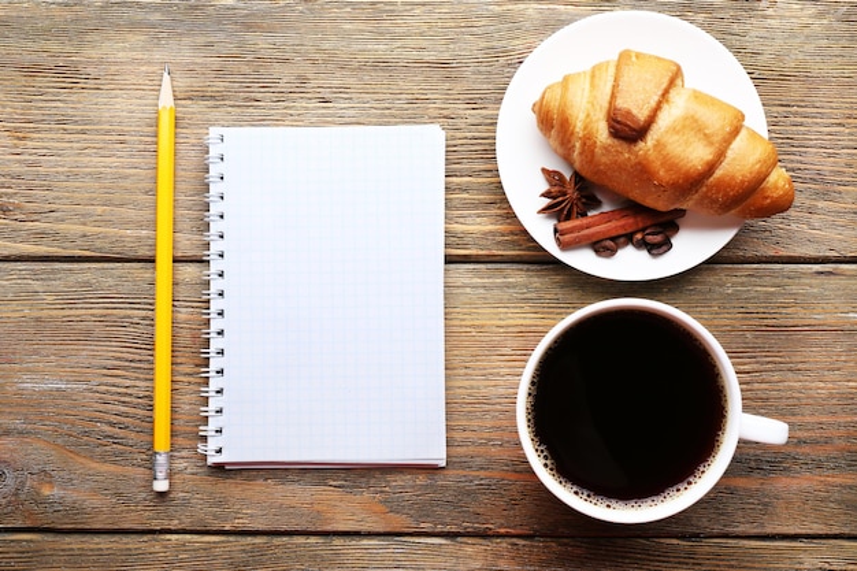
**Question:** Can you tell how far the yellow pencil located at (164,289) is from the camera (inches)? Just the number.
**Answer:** 23.4

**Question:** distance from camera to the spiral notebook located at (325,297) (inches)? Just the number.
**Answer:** 23.5

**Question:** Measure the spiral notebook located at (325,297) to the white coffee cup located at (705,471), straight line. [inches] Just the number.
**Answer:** 7.2

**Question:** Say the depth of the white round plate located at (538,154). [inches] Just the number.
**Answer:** 23.0

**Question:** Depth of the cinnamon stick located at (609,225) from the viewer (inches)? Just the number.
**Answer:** 22.8

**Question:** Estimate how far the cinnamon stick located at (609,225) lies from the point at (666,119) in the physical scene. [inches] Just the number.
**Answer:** 2.1

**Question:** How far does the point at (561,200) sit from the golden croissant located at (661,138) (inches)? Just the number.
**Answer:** 2.0

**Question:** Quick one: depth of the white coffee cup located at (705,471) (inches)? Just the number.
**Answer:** 21.7

